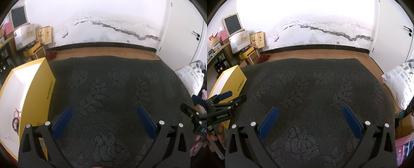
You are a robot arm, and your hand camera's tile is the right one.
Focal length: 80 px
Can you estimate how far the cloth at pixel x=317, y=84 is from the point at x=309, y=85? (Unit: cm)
approx. 3.0 cm

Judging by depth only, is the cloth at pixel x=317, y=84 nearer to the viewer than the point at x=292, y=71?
yes

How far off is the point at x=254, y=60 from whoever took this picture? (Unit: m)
approx. 1.212 m

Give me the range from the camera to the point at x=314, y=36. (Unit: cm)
approx. 128.1 cm

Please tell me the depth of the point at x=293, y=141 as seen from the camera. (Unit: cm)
approx. 16.5 cm

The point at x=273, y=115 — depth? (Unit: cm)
approx. 8.8 cm

